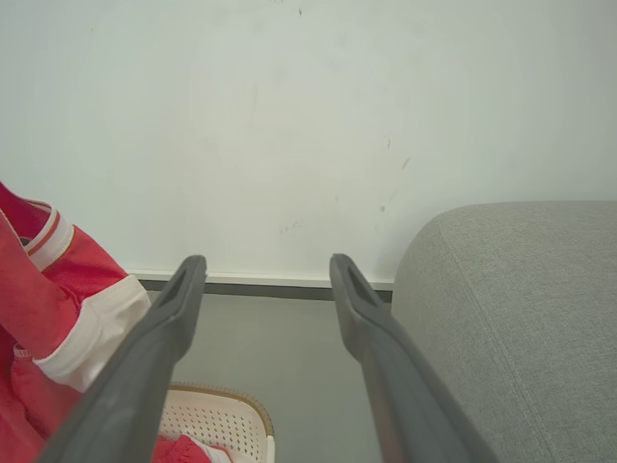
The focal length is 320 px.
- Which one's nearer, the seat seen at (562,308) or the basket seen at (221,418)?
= seat
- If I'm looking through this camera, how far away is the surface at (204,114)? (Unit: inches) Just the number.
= 22.8
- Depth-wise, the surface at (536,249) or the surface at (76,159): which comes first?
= surface at (536,249)
